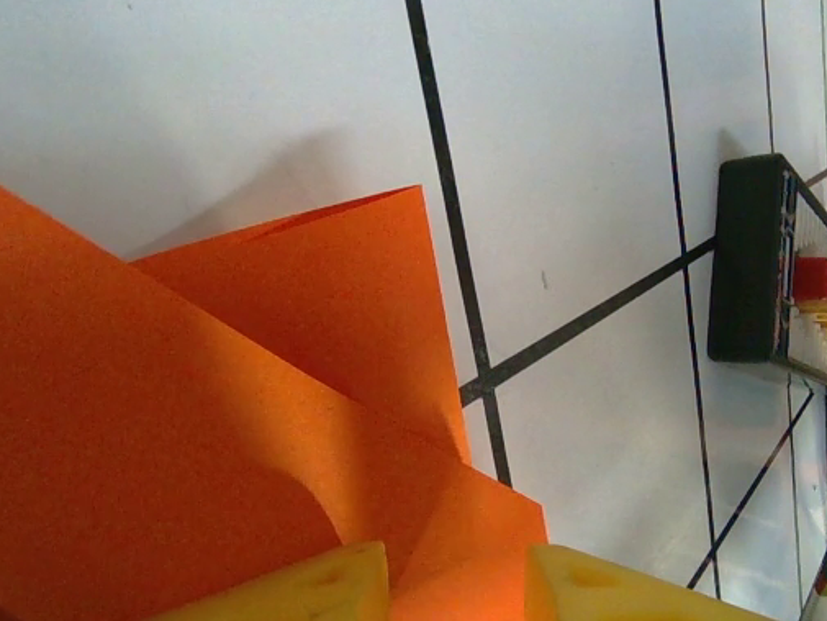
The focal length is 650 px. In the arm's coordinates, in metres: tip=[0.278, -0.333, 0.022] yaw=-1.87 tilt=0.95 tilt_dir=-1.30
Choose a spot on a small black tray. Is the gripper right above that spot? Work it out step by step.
Small black tray: pixel (744, 256)
Where the gripper would land: (407, 561)
Error right in the image ≈ 0.149 m
Error up in the image ≈ 0.060 m
Image right, in the arm's axes = (cos(yaw), sin(yaw)) = (cos(-1.87), sin(-1.87)) = (-0.295, -0.956)
Image up, in the arm's axes = (-sin(yaw), cos(yaw)) = (0.956, -0.295)
Move = error right × image right + error up × image up = 0.149 × (-0.295, -0.956) + 0.060 × (0.956, -0.295) = (0.013, -0.160) m
Goal = tip + move = (0.278, -0.333) + (0.013, -0.160) = (0.291, -0.493) m
Length of the move = √(0.013² + (-0.160)²) = 0.161 m
Lined up (within 0.02 m)? 0.161 ≥ 0.02, so no
